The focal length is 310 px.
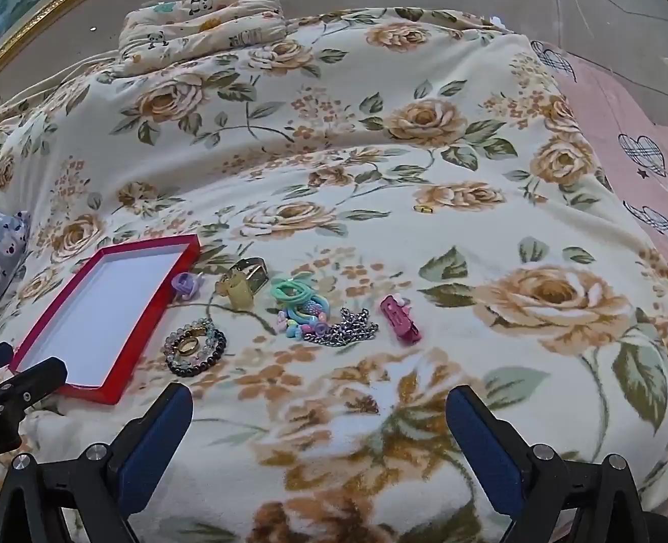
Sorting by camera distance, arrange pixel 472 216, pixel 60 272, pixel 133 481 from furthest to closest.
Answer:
pixel 60 272 → pixel 472 216 → pixel 133 481

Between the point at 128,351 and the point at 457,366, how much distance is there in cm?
30.1

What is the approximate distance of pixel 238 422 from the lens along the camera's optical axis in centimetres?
18.9

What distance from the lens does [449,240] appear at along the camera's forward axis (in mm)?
361

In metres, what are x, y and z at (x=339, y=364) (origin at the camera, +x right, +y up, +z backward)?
(0.005, -0.071, -0.232)

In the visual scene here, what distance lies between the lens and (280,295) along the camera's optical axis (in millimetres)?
298

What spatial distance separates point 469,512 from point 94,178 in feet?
2.80

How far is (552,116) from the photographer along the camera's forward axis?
0.48 meters

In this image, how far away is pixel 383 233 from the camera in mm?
393

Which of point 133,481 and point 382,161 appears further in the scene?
point 382,161

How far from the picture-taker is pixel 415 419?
0.18 meters

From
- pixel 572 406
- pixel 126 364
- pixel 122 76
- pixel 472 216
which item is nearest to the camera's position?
pixel 572 406

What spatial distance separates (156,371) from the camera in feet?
0.83

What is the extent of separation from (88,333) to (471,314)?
1.462ft

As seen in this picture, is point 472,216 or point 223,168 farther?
point 223,168

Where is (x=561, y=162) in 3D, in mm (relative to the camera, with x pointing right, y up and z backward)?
(450, 224, -466)

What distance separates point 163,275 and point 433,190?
1.434 feet

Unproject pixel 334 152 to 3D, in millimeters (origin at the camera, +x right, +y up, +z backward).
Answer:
(3, 260, -642)

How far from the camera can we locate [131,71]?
534 mm

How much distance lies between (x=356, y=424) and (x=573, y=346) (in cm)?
19.3

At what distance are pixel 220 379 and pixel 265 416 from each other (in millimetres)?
59

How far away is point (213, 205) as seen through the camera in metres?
0.56

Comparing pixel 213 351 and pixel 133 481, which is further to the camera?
pixel 213 351
